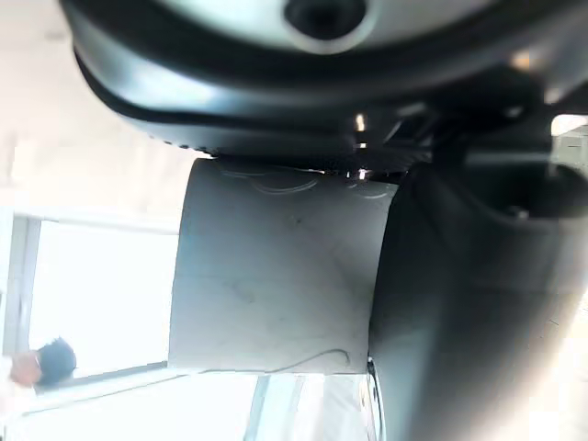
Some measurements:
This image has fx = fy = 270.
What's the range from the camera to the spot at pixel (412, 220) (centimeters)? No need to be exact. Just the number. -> 5
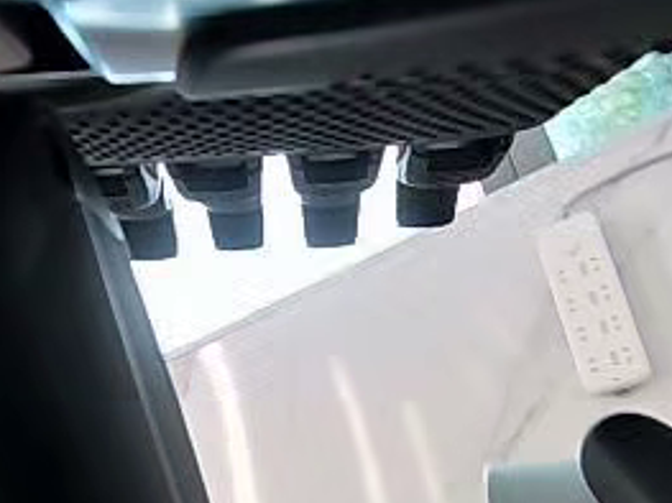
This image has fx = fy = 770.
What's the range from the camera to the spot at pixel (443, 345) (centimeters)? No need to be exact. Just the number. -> 97
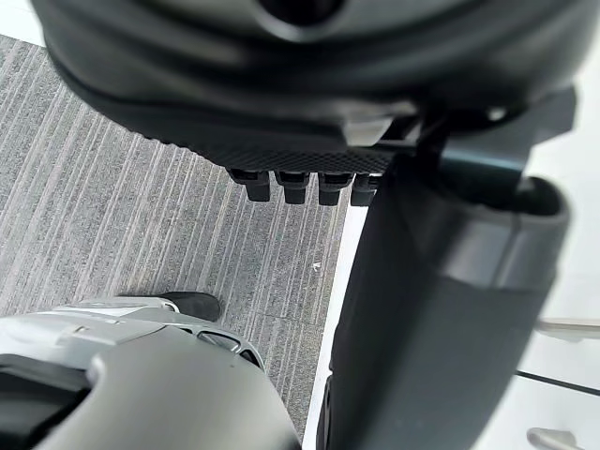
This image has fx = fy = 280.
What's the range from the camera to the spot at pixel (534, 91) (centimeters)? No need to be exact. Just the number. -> 4
